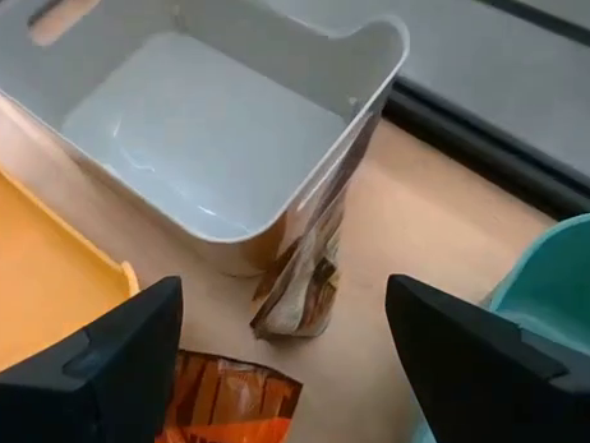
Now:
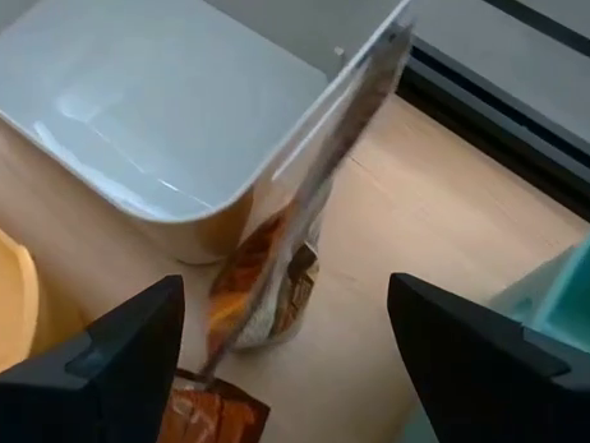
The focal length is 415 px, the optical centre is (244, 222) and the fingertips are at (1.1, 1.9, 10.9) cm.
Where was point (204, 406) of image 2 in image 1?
[252, 383]
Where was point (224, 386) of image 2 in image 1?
[266, 368]
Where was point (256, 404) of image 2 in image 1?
[291, 382]
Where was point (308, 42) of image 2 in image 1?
[326, 93]
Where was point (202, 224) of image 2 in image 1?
[245, 244]
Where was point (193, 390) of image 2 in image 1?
[243, 370]
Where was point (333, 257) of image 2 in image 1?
[353, 268]
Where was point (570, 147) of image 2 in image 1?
[550, 169]
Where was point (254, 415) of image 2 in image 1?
[290, 391]
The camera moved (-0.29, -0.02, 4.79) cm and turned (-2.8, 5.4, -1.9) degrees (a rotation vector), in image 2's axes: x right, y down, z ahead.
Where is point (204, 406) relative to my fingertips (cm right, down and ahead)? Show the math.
In image 1: (252, 383)
Lens distortion: small
Without the rotation = (252, 383) rotated by (2.8, -5.4, 1.9) degrees = (208, 360)
Shift in y = 360 - 406 = -46 px
Pixels from centre = 360 - 222 = 138 px
Depth = (focal length · move down - pixels from centre · move ahead) / shift = (415 · (-0.02) - 138 · 4.79) / (-46) = (-8.3 - 661.02) / (-46) = -669.32 / (-46) = 14.6 cm
Right of the camera = (x - centre x) · depth / focal length = (204 - 244) · 14.6 / 415 = -1.4 cm
Down from the camera = (y - centre y) · depth / focal length = (406 - 222) · 14.6 / 415 = 6.5 cm
Offset = (right, down, depth) - fingertips = (-1.4, 6.5, 14.6) - (1.1, 1.9, 10.9) = (-2.5, 4.6, 3.7) cm
Would the fingertips close on that exact spot? no
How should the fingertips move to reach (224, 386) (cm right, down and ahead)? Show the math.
In image 1: (266, 368)
Lens distortion: small
Without the rotation = (266, 368) rotated by (2.8, -5.4, 1.9) degrees = (222, 346)
Shift in y = 346 - 386 = -40 px
Pixels from centre = 346 - 222 = 124 px
Depth = (focal length · move down - pixels from centre · move ahead) / shift = (415 · (-0.02) - 124 · 4.79) / (-40) = (-8.3 - 593.96) / (-40) = -602.26 / (-40) = 15.1 cm
Right of the camera = (x - centre x) · depth / focal length = (224 - 244) · 15.1 / 415 = -0.7 cm
Down from the camera = (y - centre y) · depth / focal length = (386 - 222) · 15.1 / 415 = 6.0 cm
Offset = (right, down, depth) - fingertips = (-0.7, 6.0, 15.1) - (1.1, 1.9, 10.9) = (-1.8, 4.1, 4.2) cm
Would the fingertips close on that exact spot? no
